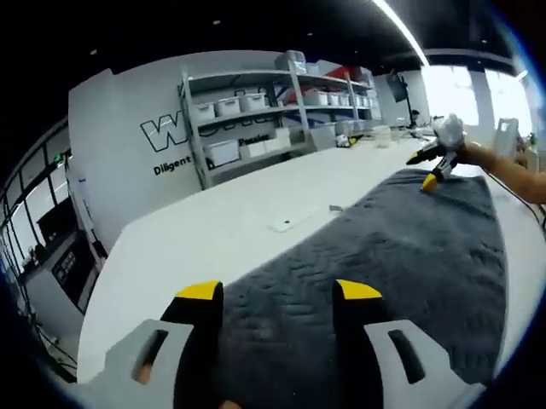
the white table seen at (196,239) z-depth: 377 mm
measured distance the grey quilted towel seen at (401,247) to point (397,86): 2307 mm
